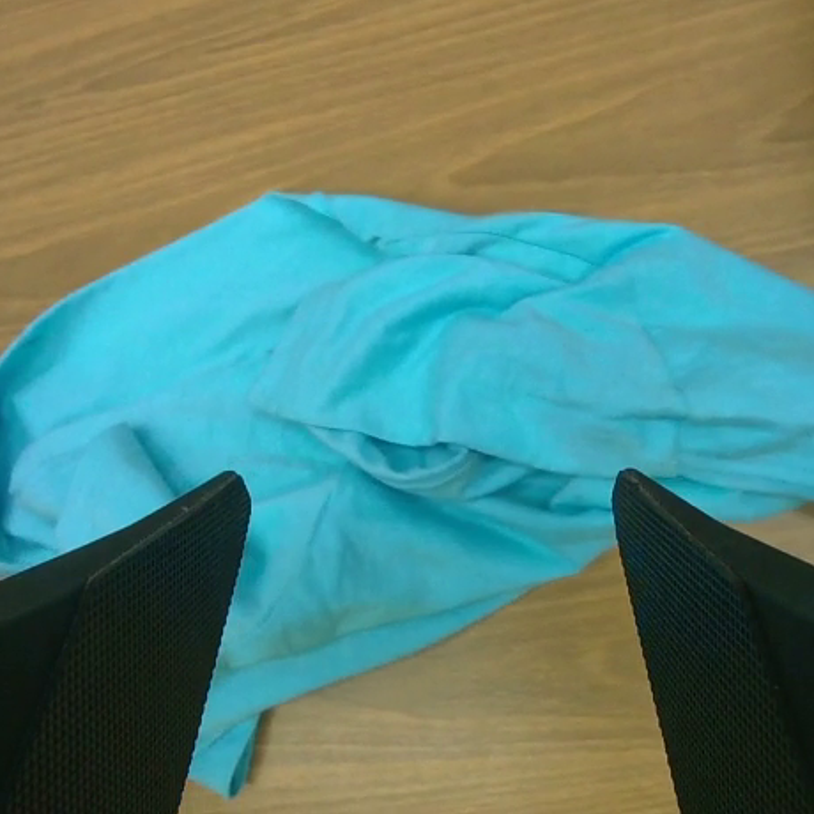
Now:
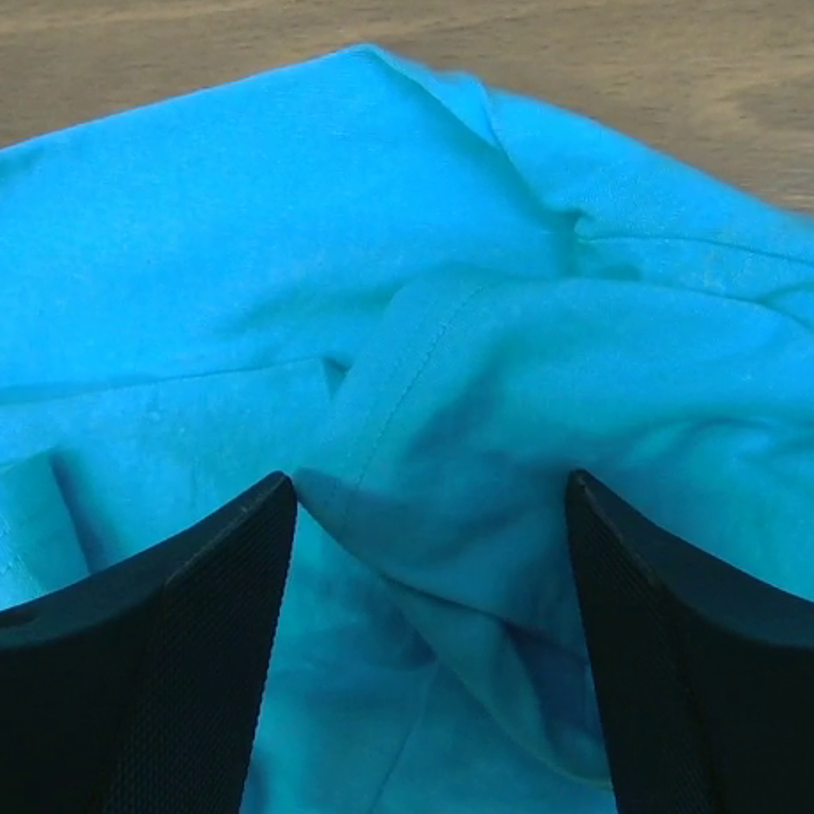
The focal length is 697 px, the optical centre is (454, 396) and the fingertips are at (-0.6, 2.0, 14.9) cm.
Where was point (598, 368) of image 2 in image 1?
[392, 300]
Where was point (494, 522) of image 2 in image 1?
[351, 388]
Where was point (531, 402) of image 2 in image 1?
[362, 327]
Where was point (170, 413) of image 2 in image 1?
[193, 395]
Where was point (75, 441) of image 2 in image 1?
[143, 420]
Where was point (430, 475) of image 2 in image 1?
[325, 373]
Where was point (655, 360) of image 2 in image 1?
[416, 288]
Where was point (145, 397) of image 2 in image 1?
[179, 391]
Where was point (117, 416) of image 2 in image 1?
[165, 403]
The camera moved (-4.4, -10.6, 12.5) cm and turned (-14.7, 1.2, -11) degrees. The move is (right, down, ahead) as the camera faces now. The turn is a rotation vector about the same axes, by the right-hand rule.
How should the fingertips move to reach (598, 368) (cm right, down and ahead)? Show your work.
In image 1: (392, 300)
Lens distortion: small
With the camera's turn undone = (392, 300) rotated by (14.7, -1.2, 11) degrees = (411, 95)
Disparity in y = 95 − 368 = -273 px
Pixels from centre = 95 − 396 = -301 px
Depth = (focal length × move down − pixels from centre × move ahead) / disparity = (697 × (-10.6) − (-301) × 12.5) / (-273) = (-7388.2 − (-3762.5)) / (-273) = -3625.7 / (-273) = 13.3 cm
Right of the camera = (x − centre x) × depth / focal length = (598 − 454) × 13.3 / 697 = 2.7 cm
Down from the camera = (y − centre y) × depth / focal length = (368 − 396) × 13.3 / 697 = -0.5 cm
From the fingertips = (right, down, depth) − fingertips = (2.7, -0.5, 13.3) − (-0.6, 2.0, 14.9) = (3.3, -2.5, -1.6) cm
Would closing now pinch that exact spot? no
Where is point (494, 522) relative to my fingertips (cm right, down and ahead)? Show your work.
In image 1: (351, 388)
Lens distortion: small
With the camera's turn undone = (351, 388) rotated by (14.7, -1.2, 11) degrees = (353, 183)
Disparity in y = 183 − 522 = -339 px
Pixels from centre = 183 − 396 = -213 px
Depth = (focal length × move down − pixels from centre × move ahead) / disparity = (697 × (-10.6) − (-213) × 12.5) / (-339) = (-7388.2 − (-2662.5)) / (-339) = -4725.7 / (-339) = 13.9 cm
Right of the camera = (x − centre x) × depth / focal length = (494 − 454) × 13.9 / 697 = 0.8 cm
Down from the camera = (y − centre y) × depth / focal length = (522 − 396) × 13.9 / 697 = 2.5 cm
From the fingertips = (right, down, depth) − fingertips = (0.8, 2.5, 13.9) − (-0.6, 2.0, 14.9) = (1.4, 0.5, -1.0) cm
Would closing now pinch that exact spot? yes
